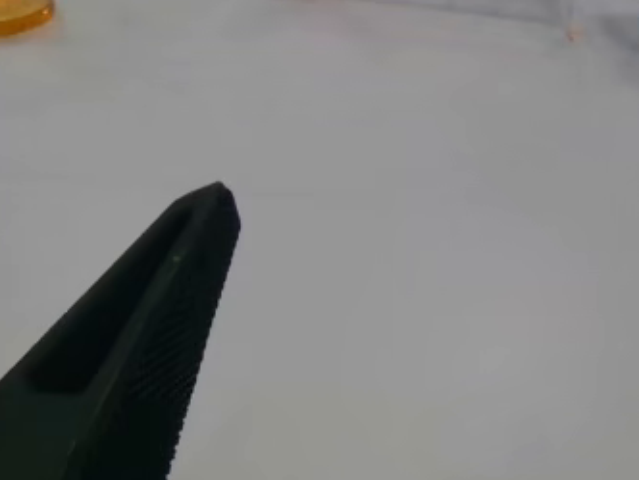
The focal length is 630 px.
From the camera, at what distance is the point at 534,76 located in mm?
425

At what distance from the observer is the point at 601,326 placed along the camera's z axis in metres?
0.270

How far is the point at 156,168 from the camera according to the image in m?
0.356

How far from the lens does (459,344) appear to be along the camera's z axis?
26.8 cm

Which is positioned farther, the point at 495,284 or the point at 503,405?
the point at 495,284

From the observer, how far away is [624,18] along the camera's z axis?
0.492 meters

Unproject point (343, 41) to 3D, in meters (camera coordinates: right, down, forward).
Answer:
(0.019, -0.145, 0.459)

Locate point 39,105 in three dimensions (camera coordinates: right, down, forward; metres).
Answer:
(-0.161, -0.079, 0.399)

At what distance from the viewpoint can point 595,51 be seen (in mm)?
451

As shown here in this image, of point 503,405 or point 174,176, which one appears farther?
point 174,176

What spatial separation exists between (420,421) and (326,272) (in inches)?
3.41

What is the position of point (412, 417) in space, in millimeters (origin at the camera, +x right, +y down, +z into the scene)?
(37, 70, 244)

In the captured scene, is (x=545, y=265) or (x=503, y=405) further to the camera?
(x=545, y=265)

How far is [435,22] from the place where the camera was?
481 millimetres

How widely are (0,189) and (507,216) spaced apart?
0.848 ft

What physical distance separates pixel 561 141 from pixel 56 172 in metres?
0.286

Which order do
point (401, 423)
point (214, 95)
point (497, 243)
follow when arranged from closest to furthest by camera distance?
point (401, 423) → point (497, 243) → point (214, 95)

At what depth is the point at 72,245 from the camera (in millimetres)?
315

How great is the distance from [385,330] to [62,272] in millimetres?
147

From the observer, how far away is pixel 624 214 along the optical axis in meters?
0.322

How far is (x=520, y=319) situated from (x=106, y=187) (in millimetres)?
219

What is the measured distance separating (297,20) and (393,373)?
0.316 meters

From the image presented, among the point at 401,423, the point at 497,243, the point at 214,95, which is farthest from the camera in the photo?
the point at 214,95
